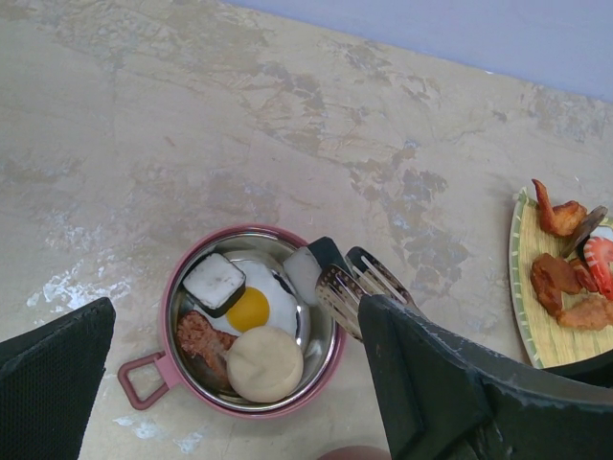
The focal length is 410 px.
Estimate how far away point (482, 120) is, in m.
0.529
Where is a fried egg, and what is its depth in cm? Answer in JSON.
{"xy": [256, 303], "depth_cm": 35.6}
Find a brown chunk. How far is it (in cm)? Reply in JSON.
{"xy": [196, 335], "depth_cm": 33.2}
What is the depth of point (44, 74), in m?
0.382
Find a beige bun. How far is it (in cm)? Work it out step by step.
Pixel: (265, 362)
Opposite edges: (227, 367), (303, 361)
Size in the image = √((303 - 227)² + (367 - 361)²) = 76 px
Physical size ≈ 5.7 cm
Depth = focal length · physical size / size in the image = 410 · 5.7 / 76 = 30.8 cm
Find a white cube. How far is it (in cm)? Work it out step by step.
Pixel: (215, 279)
Opposite edges: (198, 301), (234, 265)
Size in the image = √((234 - 198)² + (301 - 265)²) = 51 px
Physical size ≈ 4.1 cm
Depth = focal length · physical size / size in the image = 410 · 4.1 / 51 = 33.0 cm
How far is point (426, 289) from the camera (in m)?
0.432
